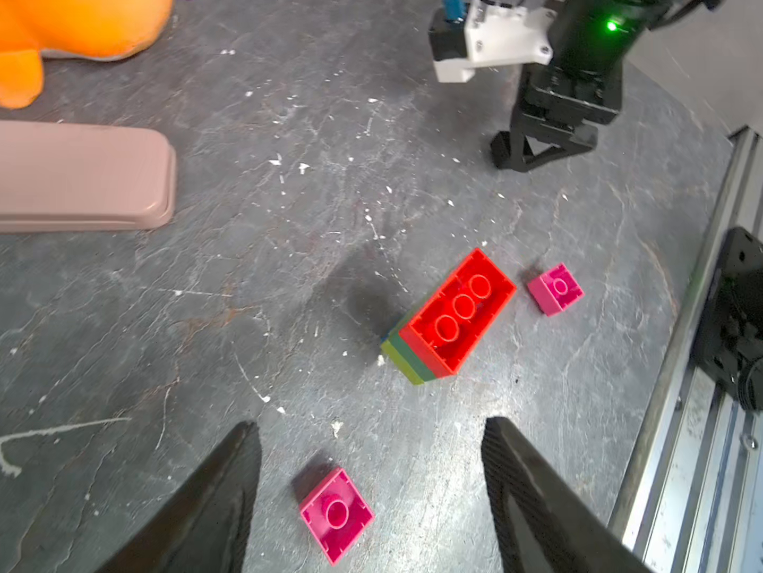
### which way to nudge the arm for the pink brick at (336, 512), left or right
left

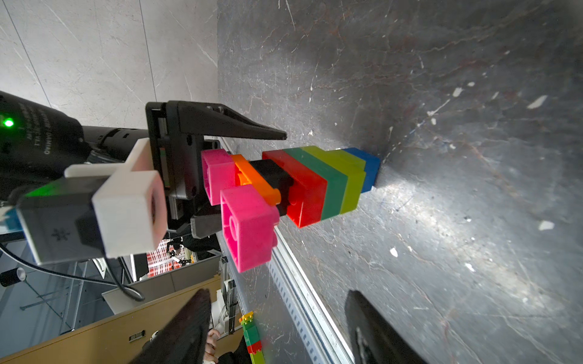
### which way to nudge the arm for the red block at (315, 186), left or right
right

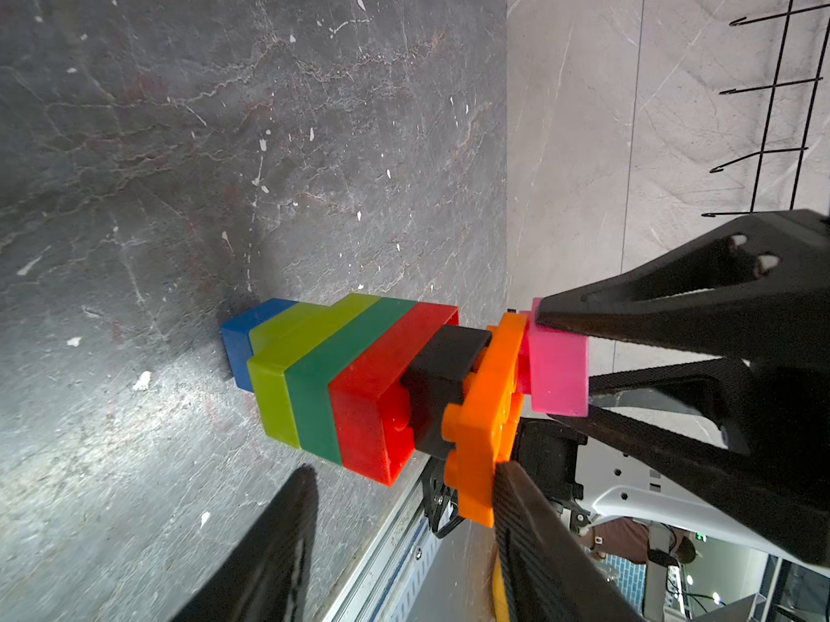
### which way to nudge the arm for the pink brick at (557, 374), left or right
right

